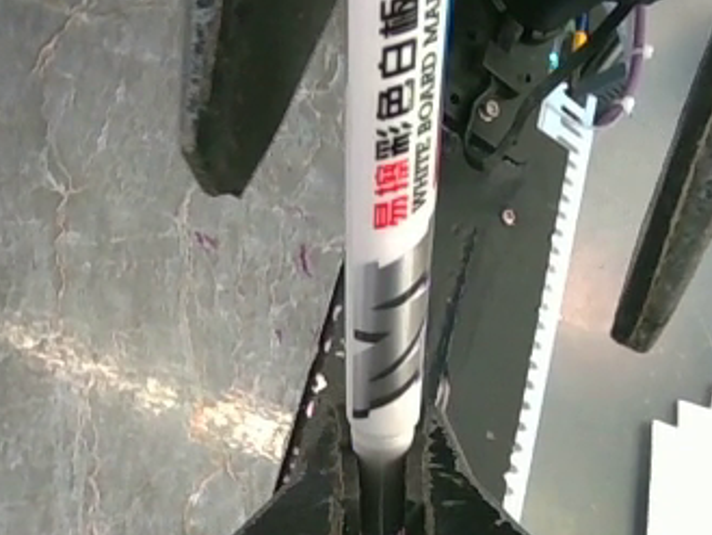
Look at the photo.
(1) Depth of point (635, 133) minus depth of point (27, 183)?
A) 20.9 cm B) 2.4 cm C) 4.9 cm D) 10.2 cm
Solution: A
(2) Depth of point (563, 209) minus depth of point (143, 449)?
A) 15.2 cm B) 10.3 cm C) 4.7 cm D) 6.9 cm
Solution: A
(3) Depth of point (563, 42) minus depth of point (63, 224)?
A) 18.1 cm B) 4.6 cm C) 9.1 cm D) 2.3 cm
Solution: A
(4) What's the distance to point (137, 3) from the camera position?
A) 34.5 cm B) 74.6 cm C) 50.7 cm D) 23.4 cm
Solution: A
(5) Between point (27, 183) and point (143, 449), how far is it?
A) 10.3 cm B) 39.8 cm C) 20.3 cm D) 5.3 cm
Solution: A
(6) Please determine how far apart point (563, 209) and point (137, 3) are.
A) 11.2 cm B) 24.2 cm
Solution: B
